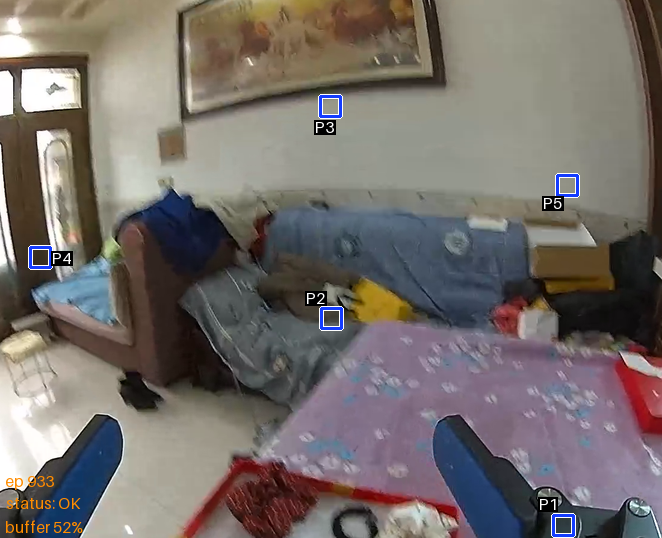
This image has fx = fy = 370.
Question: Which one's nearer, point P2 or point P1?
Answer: Pretty sure it's point P1.

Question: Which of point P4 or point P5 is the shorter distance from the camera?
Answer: Should be point P5.

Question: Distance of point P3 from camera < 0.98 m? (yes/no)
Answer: No

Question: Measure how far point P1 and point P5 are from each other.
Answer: About 2.06 m.

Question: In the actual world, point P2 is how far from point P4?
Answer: The distance is about 2.81 m.

